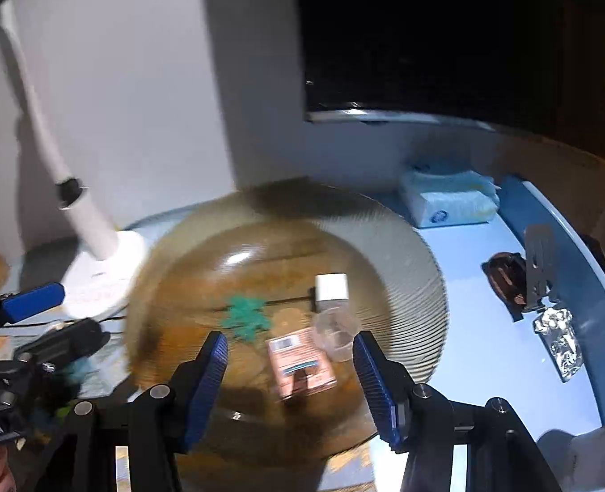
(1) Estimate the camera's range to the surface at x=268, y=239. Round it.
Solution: 32cm.
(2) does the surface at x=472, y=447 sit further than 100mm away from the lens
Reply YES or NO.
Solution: NO.
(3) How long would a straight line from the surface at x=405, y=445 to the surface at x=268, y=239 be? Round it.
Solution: 28cm.
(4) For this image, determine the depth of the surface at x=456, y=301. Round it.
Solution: 27cm.
